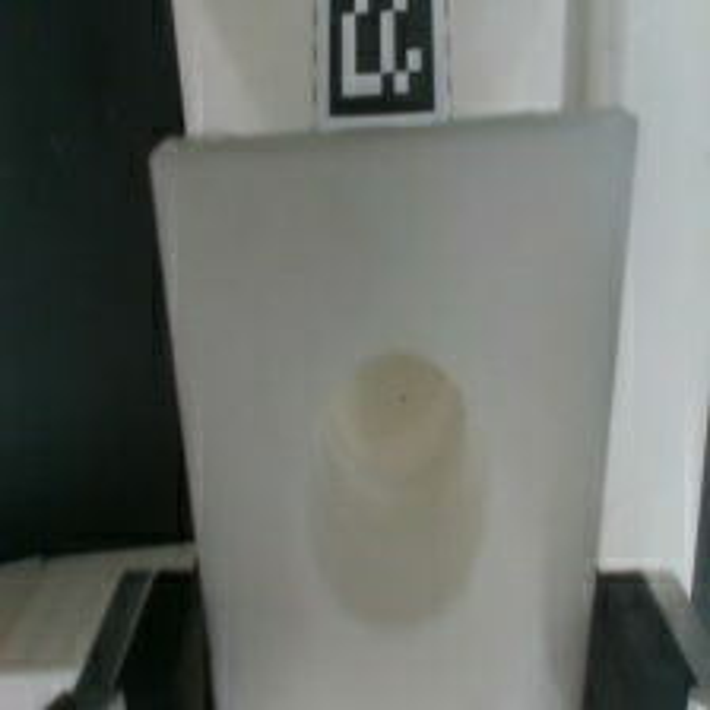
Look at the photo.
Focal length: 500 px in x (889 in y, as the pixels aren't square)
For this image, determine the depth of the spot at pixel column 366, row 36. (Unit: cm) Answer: 10.1 cm
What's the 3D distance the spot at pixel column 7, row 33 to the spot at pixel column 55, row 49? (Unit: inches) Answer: 0.5 in
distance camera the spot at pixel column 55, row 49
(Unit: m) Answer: 0.121 m
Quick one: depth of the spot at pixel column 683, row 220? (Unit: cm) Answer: 9.7 cm
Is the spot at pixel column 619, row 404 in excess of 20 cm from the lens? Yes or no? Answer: No
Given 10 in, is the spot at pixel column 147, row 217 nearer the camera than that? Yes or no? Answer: Yes
